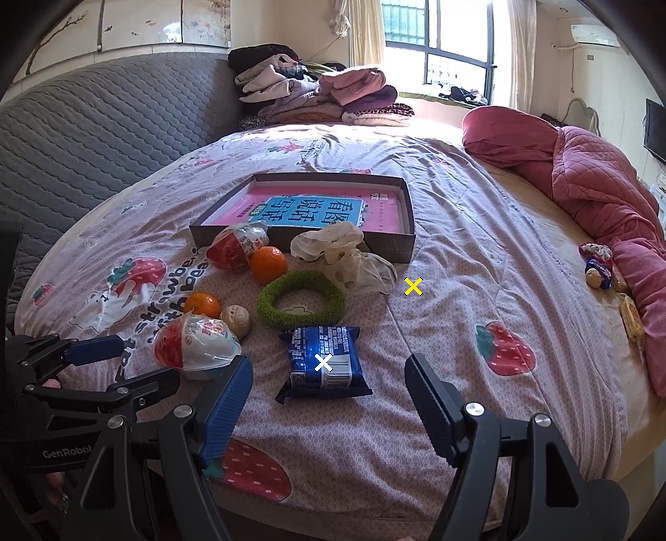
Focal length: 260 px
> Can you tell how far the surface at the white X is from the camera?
0.177 meters
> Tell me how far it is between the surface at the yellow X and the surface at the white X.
0.133 meters
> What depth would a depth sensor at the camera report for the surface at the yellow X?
0.256 meters
